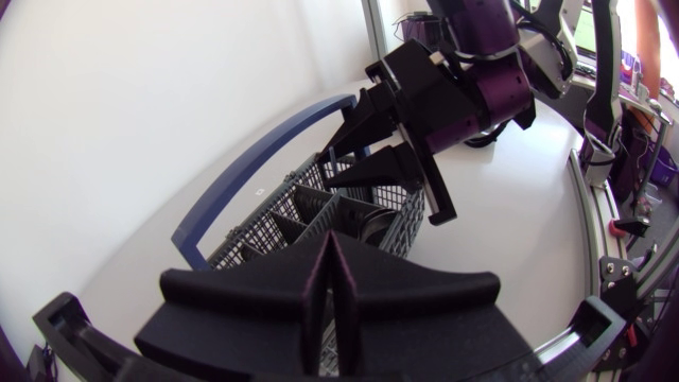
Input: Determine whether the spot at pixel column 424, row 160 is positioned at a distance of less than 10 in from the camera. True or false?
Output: True.
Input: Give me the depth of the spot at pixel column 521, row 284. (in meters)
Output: The depth is 0.21 m.
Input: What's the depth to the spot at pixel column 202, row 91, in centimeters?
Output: Close to 59 cm.
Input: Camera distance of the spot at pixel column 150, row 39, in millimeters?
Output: The camera is 417 mm from the spot at pixel column 150, row 39.
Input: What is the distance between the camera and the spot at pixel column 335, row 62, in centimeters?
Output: I'd say 107 cm.
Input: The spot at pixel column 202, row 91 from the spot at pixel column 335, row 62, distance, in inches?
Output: Just about 27 in.
